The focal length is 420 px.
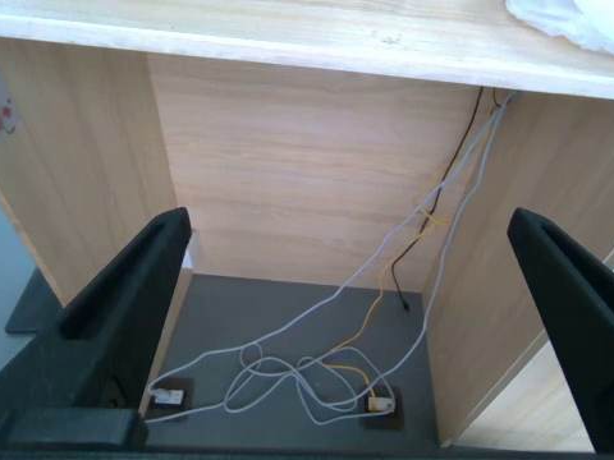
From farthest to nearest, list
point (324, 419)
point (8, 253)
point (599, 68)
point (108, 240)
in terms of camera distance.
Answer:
point (8, 253), point (324, 419), point (108, 240), point (599, 68)

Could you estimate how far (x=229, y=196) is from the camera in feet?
3.811

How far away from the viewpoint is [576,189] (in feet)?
2.068

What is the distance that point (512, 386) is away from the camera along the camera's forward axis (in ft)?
2.561

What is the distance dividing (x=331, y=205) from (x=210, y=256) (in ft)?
1.447

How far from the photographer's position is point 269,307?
133.0 centimetres

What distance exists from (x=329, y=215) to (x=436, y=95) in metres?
0.426

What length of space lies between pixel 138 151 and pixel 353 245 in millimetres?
636

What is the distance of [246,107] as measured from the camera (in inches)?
38.23

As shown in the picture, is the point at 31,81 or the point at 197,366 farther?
the point at 197,366

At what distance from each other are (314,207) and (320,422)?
56.8cm

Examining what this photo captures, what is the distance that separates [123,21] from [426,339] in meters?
1.162

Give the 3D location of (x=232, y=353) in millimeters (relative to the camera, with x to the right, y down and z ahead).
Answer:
(-211, 354, 1232)

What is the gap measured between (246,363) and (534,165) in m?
0.885

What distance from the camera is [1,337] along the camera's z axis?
1.269 meters

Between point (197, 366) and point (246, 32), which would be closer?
point (246, 32)

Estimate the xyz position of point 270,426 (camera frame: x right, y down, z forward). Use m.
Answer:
(-0.093, 0.511, 1.113)

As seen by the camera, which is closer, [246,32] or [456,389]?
[246,32]

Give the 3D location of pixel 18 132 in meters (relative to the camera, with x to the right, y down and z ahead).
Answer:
(-0.366, -0.124, 0.561)

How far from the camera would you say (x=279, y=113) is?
3.189ft

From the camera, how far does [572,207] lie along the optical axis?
63.8 centimetres

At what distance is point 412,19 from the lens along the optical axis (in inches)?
16.67

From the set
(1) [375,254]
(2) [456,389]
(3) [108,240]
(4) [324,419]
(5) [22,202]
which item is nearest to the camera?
(5) [22,202]
